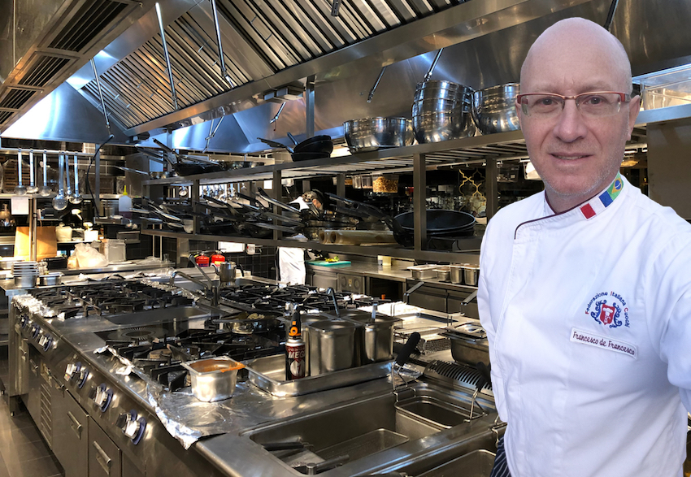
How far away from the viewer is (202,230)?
3.74 m

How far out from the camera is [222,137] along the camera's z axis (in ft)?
18.3

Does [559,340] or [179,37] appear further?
[179,37]

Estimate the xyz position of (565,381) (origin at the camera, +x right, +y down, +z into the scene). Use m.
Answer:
(0.43, 0.28, 1.06)

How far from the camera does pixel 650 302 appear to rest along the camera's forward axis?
938mm

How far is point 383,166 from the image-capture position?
2623 mm

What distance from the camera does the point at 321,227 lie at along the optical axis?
254cm

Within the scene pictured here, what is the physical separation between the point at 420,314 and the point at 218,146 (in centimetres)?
316

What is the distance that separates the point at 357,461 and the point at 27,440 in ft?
12.1

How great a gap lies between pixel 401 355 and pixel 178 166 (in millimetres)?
2266

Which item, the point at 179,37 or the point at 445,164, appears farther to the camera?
the point at 179,37

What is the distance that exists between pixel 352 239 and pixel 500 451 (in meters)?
1.16

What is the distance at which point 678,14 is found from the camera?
2.27 m

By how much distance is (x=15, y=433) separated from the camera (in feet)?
14.1

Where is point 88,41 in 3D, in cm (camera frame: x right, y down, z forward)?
(-122, -93, 256)

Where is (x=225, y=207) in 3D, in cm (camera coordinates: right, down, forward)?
(-76, -20, 342)

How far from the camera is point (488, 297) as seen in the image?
1.48 meters

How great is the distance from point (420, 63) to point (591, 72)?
237 centimetres

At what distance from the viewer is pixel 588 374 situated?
1018 mm

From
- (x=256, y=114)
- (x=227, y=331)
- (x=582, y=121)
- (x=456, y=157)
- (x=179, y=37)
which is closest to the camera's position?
(x=582, y=121)

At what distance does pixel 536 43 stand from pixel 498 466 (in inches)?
41.0

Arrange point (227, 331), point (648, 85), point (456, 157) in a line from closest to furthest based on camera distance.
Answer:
point (648, 85) < point (456, 157) < point (227, 331)

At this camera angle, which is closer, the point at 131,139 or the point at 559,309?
the point at 559,309
